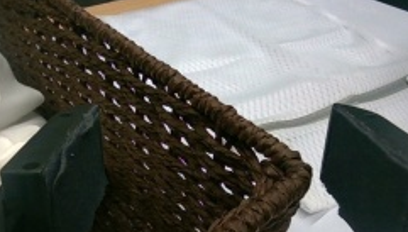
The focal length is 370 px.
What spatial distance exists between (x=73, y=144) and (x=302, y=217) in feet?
0.643

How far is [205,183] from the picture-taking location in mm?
144

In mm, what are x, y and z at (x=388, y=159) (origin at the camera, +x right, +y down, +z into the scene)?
(39, 9, 79)

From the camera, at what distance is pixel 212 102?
126 mm

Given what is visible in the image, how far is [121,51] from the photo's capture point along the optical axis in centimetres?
15.7

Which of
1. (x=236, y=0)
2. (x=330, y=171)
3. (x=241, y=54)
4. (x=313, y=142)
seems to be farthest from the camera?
(x=236, y=0)

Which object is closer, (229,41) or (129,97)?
(129,97)

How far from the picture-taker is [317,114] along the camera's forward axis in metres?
0.336

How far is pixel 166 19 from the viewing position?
0.474 meters

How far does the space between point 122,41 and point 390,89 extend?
12.55 inches

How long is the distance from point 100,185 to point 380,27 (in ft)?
1.689

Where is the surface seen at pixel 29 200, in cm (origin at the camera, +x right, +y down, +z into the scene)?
(-3.4, 1.6, 6.9)

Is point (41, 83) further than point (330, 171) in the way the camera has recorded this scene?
Yes

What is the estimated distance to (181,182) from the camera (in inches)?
6.20

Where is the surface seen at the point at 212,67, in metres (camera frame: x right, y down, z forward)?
(0.008, -0.050, 0.389)

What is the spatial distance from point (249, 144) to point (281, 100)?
0.240 meters

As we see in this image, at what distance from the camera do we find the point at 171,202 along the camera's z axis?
172 millimetres

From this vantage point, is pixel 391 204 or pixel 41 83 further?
pixel 41 83

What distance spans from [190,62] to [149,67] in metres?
0.252

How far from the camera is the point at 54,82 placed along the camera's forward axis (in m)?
0.229

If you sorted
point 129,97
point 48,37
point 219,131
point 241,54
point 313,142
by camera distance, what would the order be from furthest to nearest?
point 241,54 → point 313,142 → point 48,37 → point 129,97 → point 219,131

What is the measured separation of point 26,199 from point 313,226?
0.207 meters

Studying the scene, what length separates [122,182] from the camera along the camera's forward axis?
0.209 meters
